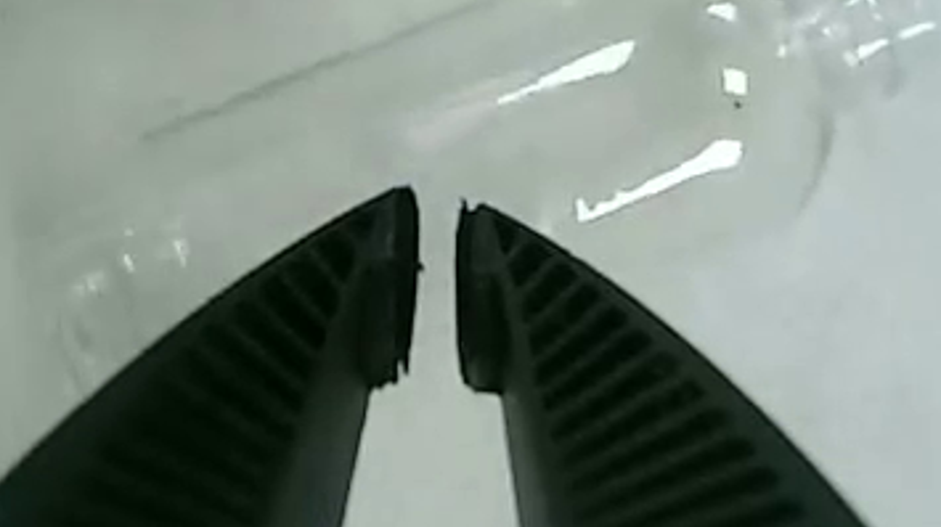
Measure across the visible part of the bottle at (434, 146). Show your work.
Physical size ≈ 14.3 cm
Edge pixels: (35, 239), (929, 33)
Apparent size = sqrt((929 - 35)^2 + (239 - 33)^2) = 917 px
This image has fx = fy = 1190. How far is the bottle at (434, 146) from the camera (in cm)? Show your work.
Depth = focal length * physical size / apparent size = 1190 * 14.3 / 917 = 18.6 cm
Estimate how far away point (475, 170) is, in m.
0.186
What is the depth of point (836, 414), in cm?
19.8
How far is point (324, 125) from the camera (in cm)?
18.3
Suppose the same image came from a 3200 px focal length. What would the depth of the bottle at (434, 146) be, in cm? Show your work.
Depth = focal length * physical size / apparent size = 3200 * 14.3 / 917 = 49.9 cm
